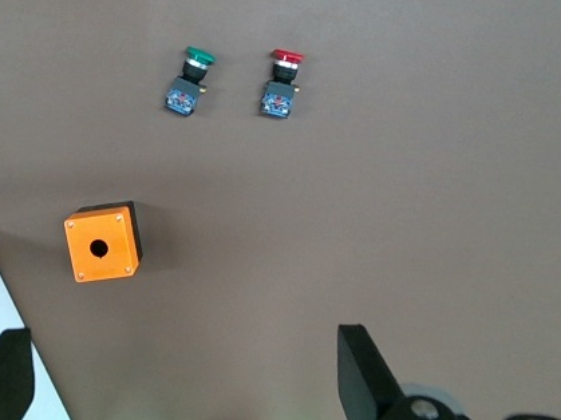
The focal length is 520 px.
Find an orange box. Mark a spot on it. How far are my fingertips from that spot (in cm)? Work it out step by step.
Where the fingertips would meet: at (185, 335), depth: about 16.4 cm
Orange box: at (102, 232), depth: about 61.3 cm
Forward = object depth - fingertip depth = 61.3 - 16.4 = 44.9 cm
Right of the fingertips: about -12.8 cm
Down from the fingertips: about 4.2 cm
Distance = sqrt(forward^2 + right^2 + down^2) = sqrt(44.9^2 + (-12.8)^2 + 4.2^2) = 46.9 cm
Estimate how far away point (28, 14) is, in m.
0.642
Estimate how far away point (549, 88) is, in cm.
62.9
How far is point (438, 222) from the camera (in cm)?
65.8
